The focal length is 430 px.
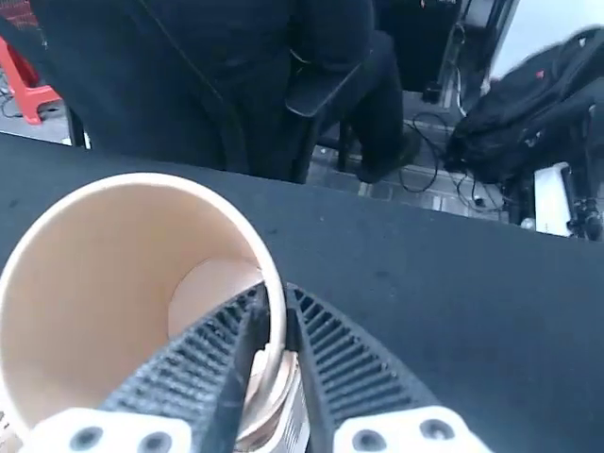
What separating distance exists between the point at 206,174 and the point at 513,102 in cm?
90.5

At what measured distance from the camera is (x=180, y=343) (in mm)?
90

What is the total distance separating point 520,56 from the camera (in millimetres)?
1108

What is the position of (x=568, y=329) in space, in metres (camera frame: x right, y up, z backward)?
(0.224, -0.091, -0.354)

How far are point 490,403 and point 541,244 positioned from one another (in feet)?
0.520

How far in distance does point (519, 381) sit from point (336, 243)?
0.186 metres

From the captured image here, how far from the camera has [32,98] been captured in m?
1.380

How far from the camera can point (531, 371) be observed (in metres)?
0.337

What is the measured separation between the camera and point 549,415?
12.59 inches

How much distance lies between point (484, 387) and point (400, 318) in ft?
0.261

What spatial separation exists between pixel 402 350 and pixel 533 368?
0.332 feet

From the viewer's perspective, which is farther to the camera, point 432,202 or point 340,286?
point 432,202

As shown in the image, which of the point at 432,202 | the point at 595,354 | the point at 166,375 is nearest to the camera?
the point at 166,375

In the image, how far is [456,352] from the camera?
0.348 meters

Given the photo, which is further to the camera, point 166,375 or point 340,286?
point 340,286

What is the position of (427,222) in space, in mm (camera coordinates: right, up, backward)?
(127, -2, -418)

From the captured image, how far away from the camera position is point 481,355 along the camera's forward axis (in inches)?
13.60

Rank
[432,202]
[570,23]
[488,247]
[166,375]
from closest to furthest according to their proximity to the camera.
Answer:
[166,375] → [488,247] → [570,23] → [432,202]

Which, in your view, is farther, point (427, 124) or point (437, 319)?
point (427, 124)

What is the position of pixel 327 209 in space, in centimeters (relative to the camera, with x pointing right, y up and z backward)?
(3.2, 1.0, -43.3)

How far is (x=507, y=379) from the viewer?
13.17 inches

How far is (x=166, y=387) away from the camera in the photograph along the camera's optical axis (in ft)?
0.260

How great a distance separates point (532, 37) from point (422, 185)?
18.09 inches
